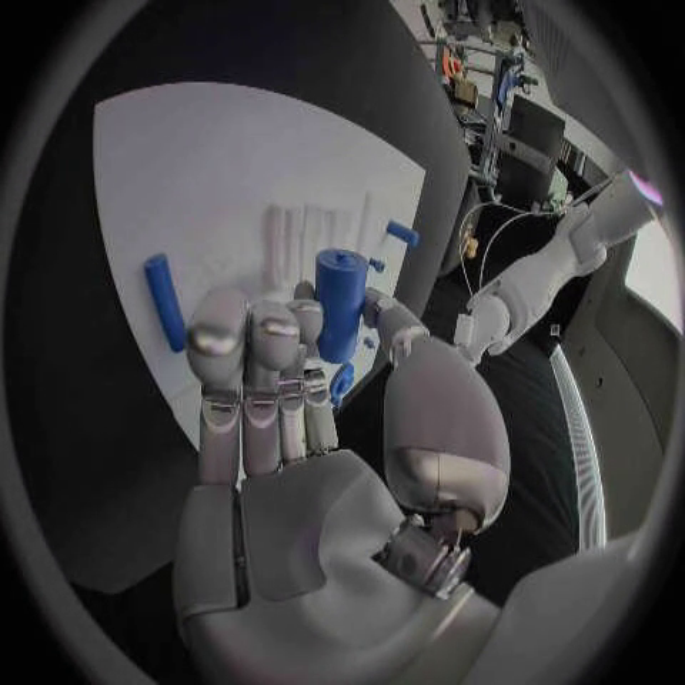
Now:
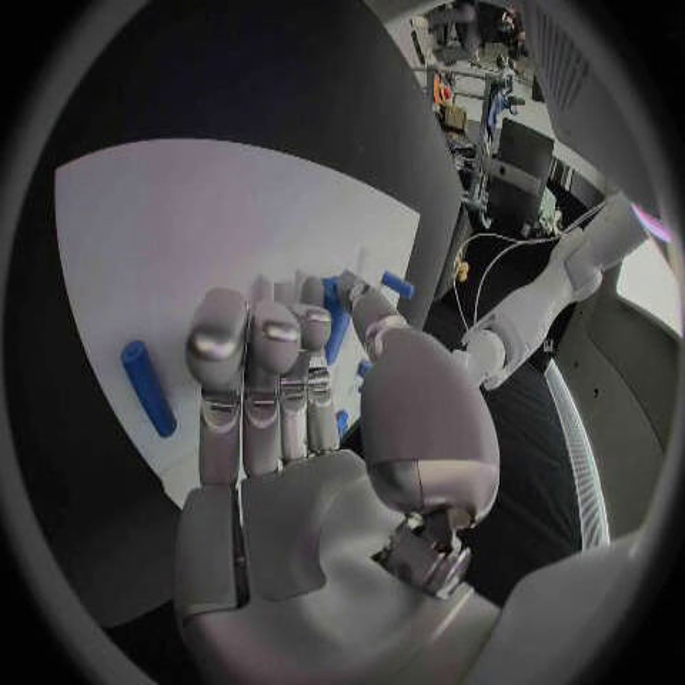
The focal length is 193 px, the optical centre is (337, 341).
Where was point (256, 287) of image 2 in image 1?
[267, 216]
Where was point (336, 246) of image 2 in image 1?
[344, 187]
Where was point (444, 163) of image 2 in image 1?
[453, 131]
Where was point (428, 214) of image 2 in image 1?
[435, 173]
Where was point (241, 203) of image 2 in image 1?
[260, 138]
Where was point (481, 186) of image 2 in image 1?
[491, 161]
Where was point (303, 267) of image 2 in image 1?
[311, 202]
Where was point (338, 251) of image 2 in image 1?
[346, 193]
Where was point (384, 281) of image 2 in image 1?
[390, 229]
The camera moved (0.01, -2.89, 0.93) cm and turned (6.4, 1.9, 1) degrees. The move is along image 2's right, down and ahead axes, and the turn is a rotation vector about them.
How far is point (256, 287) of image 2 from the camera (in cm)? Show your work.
Same point in image 1: (267, 216)
Lens distortion: too large to triangulate
Estimated depth ~ 11.8 cm
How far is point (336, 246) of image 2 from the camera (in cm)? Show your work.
Same point in image 1: (344, 187)
Lens distortion: too large to triangulate
Estimated depth ~ 15.7 cm
